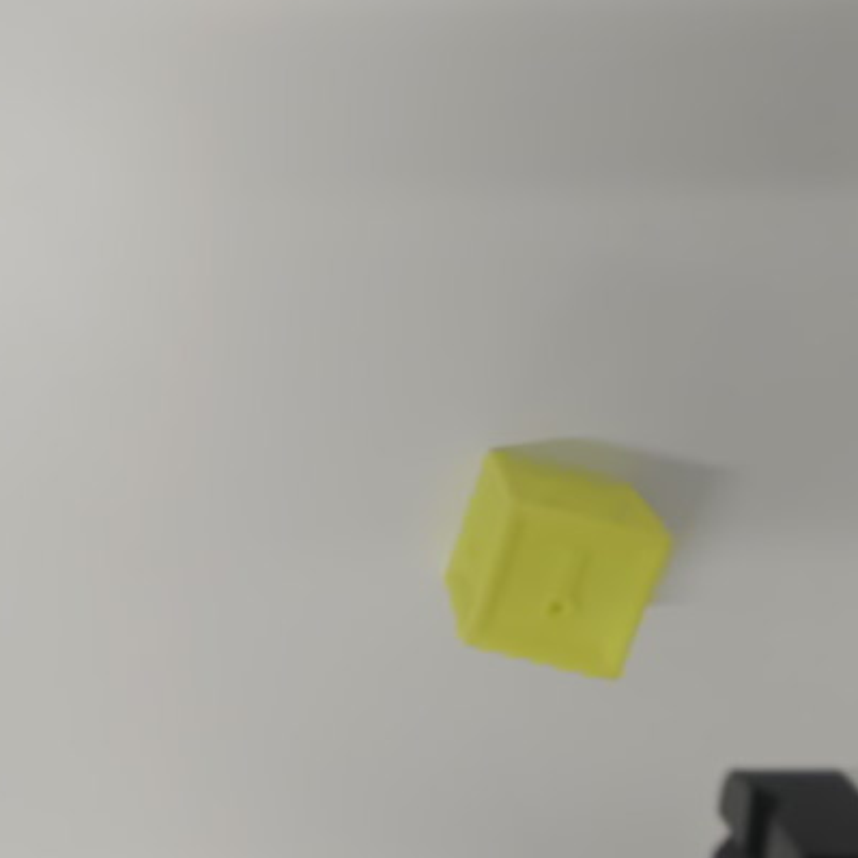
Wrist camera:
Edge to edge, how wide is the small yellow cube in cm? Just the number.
6.7
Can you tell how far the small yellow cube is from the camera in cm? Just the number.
35.2
